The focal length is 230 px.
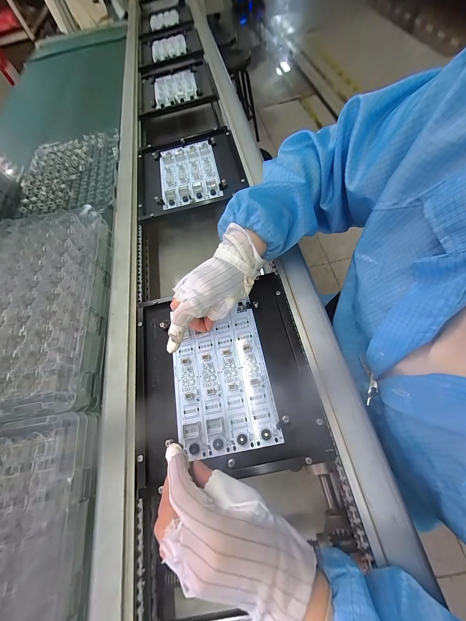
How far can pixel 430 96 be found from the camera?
194mm

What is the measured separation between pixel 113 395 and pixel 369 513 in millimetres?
330

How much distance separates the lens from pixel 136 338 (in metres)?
0.35

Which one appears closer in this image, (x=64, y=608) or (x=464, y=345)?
(x=464, y=345)

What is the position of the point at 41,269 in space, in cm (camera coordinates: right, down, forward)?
(-29.7, -6.4, 35.6)

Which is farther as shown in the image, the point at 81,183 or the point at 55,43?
the point at 55,43

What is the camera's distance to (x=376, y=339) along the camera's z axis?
260mm

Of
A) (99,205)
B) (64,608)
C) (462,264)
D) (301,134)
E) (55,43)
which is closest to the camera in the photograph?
(462,264)

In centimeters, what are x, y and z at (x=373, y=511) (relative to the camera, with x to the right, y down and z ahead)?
(14.0, 20.1, 22.8)

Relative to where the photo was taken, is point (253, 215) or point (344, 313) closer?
point (253, 215)

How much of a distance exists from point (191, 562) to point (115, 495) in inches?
6.00

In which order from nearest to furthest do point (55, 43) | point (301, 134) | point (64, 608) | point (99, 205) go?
point (64, 608) < point (301, 134) < point (99, 205) < point (55, 43)

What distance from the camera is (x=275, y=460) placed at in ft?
0.87

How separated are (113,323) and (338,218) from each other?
382 mm

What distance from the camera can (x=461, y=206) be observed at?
17.5 centimetres

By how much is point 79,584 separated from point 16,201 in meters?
0.67

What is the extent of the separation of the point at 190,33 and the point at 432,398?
1.46m

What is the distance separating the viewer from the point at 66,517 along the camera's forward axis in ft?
0.80

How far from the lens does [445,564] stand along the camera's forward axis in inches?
28.26

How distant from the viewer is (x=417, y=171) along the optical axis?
0.20 meters

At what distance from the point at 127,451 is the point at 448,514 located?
0.34 metres

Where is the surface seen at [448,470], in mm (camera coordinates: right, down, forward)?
(189, 140, 200)

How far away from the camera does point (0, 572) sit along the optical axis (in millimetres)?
213
